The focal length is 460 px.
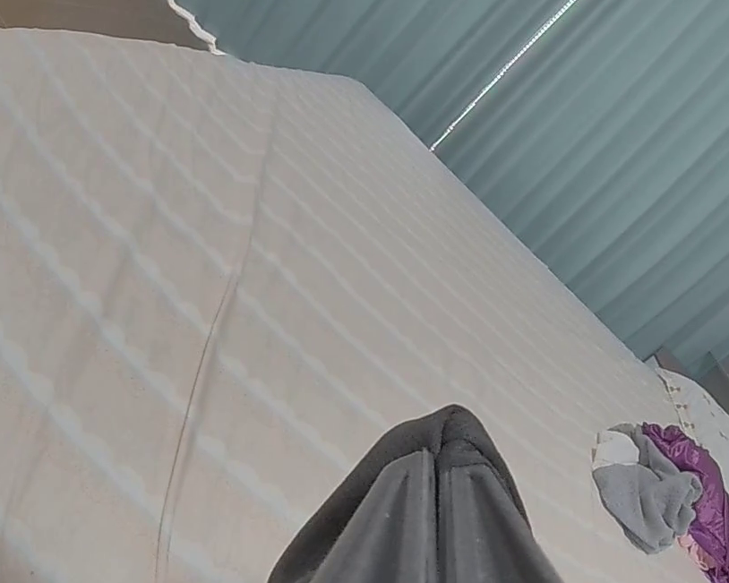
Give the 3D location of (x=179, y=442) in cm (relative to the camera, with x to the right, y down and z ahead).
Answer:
(-13.6, 11.2, 33.2)

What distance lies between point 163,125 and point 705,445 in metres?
1.514

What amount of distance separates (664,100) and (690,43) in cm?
24.3

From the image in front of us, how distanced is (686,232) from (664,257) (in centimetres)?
13.4

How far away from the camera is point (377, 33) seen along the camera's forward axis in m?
1.662

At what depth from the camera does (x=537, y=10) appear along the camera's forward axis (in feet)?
4.684

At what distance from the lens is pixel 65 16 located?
125.4 cm

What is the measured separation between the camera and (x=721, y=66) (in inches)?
49.62

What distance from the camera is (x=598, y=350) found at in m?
1.199

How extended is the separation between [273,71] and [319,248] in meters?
0.600

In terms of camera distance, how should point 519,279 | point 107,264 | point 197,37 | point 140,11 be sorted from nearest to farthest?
point 107,264
point 519,279
point 140,11
point 197,37

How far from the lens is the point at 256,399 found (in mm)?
404

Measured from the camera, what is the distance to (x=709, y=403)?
1.289m

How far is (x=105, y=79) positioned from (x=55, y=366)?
16.26 inches

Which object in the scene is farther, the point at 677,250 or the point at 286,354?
the point at 677,250

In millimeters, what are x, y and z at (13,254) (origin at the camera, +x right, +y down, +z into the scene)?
(-275, -21, 324)

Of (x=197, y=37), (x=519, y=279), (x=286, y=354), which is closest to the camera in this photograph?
(x=286, y=354)

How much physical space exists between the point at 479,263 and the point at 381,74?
1074 millimetres

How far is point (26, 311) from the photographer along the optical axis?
309mm

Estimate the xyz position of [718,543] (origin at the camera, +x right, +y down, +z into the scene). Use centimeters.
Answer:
(65.5, 51.7, 68.9)

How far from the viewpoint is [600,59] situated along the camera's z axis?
1418 millimetres

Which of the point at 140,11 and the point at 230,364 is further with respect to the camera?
the point at 140,11

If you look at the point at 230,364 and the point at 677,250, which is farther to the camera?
the point at 677,250
